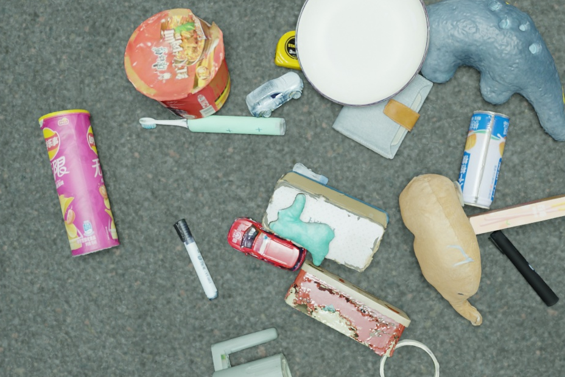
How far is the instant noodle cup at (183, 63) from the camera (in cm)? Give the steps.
Opposite edges: (182, 8), (182, 117)
True span ≈ 15.6 cm
Span in pixels = 117 - 8 = 109 px
Focal length ≈ 560 px
Distance = focal length · true span / span in pixels = 560 · 15.6 / 109 = 80.1 cm
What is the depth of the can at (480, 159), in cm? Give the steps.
Opposite edges: (492, 111), (472, 206)
True span ≈ 13.8 cm
Span in pixels = √((492 - 472)² + (206 - 111)²) = 97 px
Distance = focal length · true span / span in pixels = 560 · 13.8 / 97 = 79.7 cm
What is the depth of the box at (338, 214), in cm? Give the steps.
Opposite edges: (270, 196), (379, 246)
True span ≈ 17.2 cm
Span in pixels = √((379 - 270)² + (246 - 196)²) = 120 px
Distance = focal length · true span / span in pixels = 560 · 17.2 / 120 = 80.3 cm
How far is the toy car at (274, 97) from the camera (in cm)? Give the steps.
Opposite edges: (249, 111), (301, 78)
True span ≈ 9.1 cm
Span in pixels = √((301 - 249)² + (111 - 78)²) = 62 px
Distance = focal length · true span / span in pixels = 560 · 9.1 / 62 = 82.2 cm
